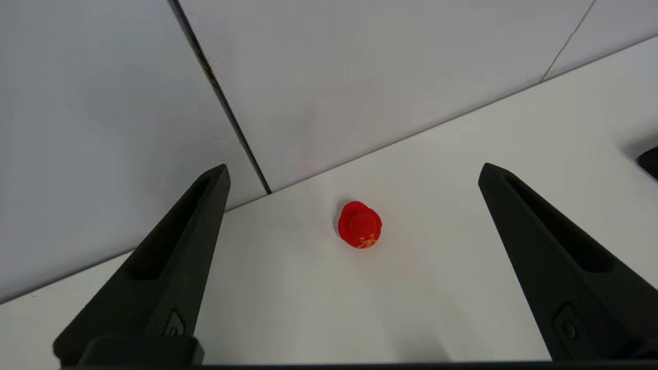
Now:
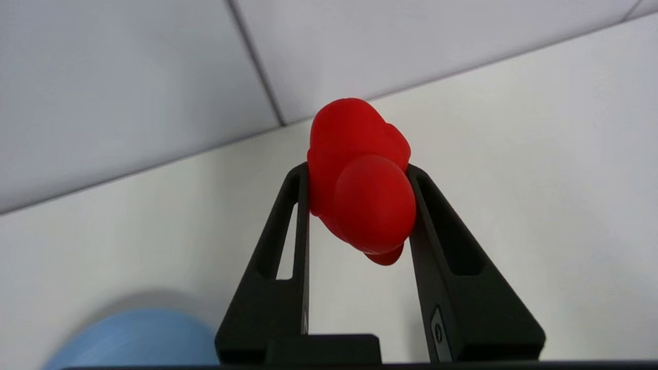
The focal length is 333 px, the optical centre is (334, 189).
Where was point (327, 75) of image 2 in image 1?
[306, 148]
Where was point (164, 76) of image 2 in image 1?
[166, 166]
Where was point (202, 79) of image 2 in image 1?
[199, 164]
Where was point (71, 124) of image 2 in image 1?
[78, 214]
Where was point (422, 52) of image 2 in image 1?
[385, 121]
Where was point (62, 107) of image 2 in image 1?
[73, 201]
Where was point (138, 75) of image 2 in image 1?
[143, 168]
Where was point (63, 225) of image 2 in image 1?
[63, 309]
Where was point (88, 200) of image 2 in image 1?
[87, 281]
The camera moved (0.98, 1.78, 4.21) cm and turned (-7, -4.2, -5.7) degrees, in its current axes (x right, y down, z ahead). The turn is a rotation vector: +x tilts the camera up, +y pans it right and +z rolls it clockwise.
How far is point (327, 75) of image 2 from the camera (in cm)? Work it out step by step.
Same point in image 1: (306, 148)
Lens distortion: small
Without the rotation = (306, 148) rotated by (7, 4.2, 5.7) degrees = (336, 105)
Disparity in y = 105 - 75 = 30 px
Pixels from centre = 105 - 189 = -84 px
Depth = (focal length × move down - pixels from centre × move ahead) / disparity = (333 × 1.78 - (-84) × 4.21) / 30 = (592.74 - (-353.64)) / 30 = 946.38 / 30 = 31.5 cm
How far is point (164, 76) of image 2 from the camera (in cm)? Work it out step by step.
Same point in image 1: (166, 166)
Lens distortion: small
Without the rotation = (166, 166) rotated by (7, 4.2, 5.7) degrees = (198, 111)
Disparity in y = 111 - 76 = 35 px
Pixels from centre = 111 - 189 = -78 px
Depth = (focal length × move down - pixels from centre × move ahead) / disparity = (333 × 1.78 - (-78) × 4.21) / 35 = (592.74 - (-328.38)) / 35 = 921.12 / 35 = 26.3 cm
